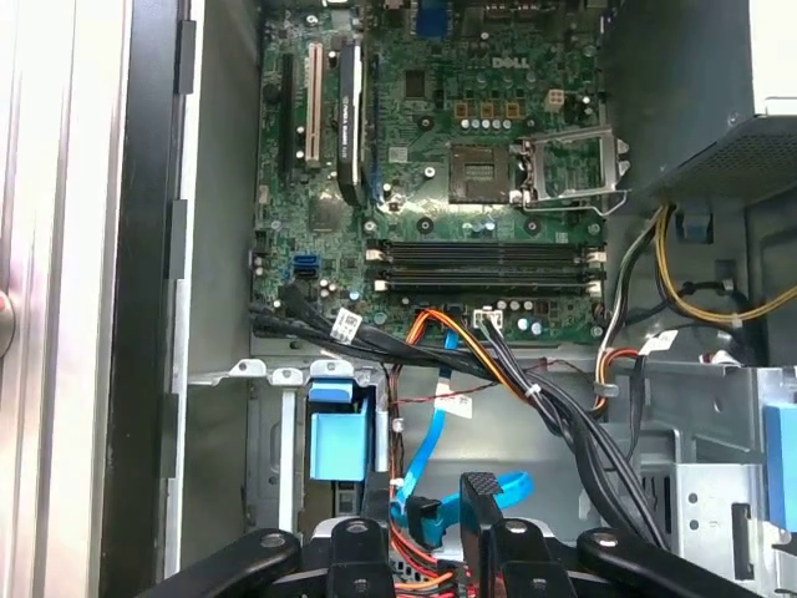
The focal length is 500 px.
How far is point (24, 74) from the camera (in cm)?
38.5
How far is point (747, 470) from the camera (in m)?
0.19
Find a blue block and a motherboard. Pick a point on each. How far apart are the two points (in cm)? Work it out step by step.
Blue block: pixel (339, 435), depth ≈ 19.8 cm
Motherboard: pixel (436, 136), depth ≈ 35.2 cm
Offset in the image plane ≈ 18.0 cm
Depth offset = 35.2 − 19.8 = 15.4 cm
Total distance = √(offset in the image plane² + depth offset²) = √(18.0² + 15.4²) = 23.7 cm
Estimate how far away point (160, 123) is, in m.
0.19
